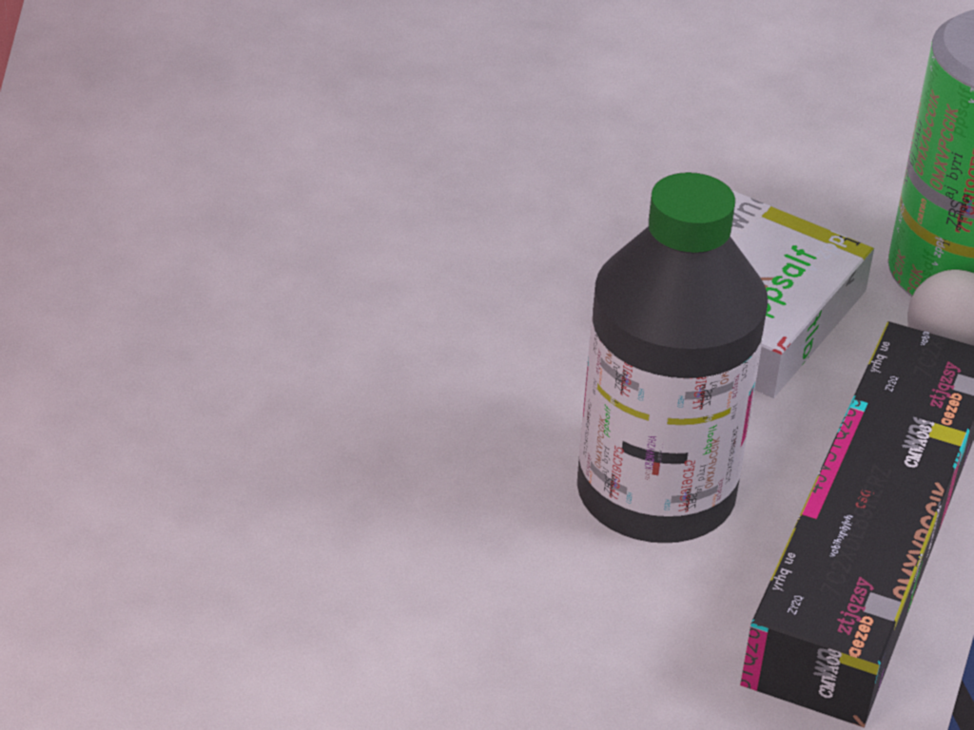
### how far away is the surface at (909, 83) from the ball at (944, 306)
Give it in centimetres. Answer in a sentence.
Measured in 3D, the distance from the ball at (944, 306) to the surface at (909, 83) is 22.1cm.

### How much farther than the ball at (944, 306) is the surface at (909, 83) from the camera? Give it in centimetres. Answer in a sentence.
The distance from the camera to the surface at (909, 83) minus the distance to the ball at (944, 306) comes out to 18.7cm.

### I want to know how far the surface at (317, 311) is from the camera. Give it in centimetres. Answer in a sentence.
The range from the camera to the surface at (317, 311) is 94.4cm.

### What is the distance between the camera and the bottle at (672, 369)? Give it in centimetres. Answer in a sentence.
The distance between the lens and the bottle at (672, 369) is 78.9cm.

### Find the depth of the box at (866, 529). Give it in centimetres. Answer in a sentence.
In camera coordinates, the box at (866, 529) has a depth of 80.7cm.

